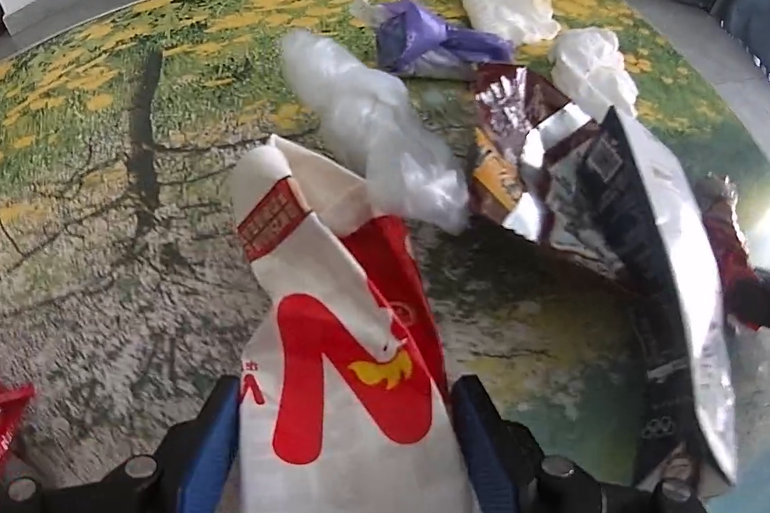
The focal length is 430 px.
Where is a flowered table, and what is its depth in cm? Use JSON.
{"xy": [77, 220], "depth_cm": 15.3}
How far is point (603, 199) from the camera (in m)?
0.129
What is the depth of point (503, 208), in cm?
11.5
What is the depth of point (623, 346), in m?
0.135
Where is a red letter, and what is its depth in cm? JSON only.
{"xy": [300, 393], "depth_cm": 10.6}
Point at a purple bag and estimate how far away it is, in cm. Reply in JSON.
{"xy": [426, 38], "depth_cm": 16.3}
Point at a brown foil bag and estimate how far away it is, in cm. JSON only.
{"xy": [538, 150], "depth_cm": 13.6}
